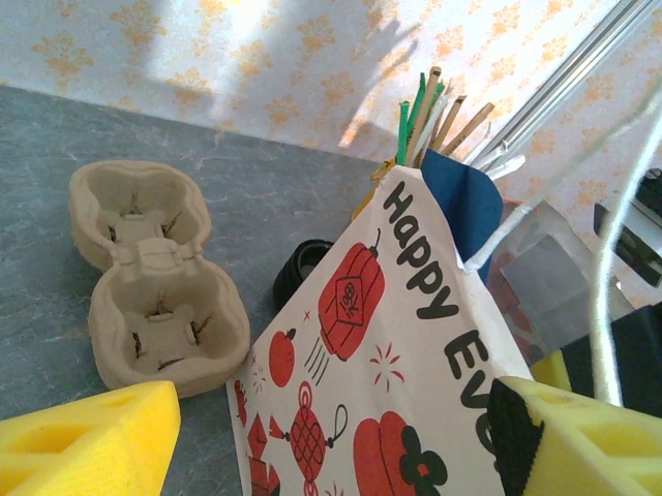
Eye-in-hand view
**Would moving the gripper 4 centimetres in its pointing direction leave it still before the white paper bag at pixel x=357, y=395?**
yep

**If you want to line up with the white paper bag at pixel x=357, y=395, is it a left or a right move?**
I'm going with right.

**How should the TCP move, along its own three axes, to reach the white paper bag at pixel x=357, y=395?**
It's 1.2 centimetres to the right, 7.3 centimetres down and 7.2 centimetres forward.

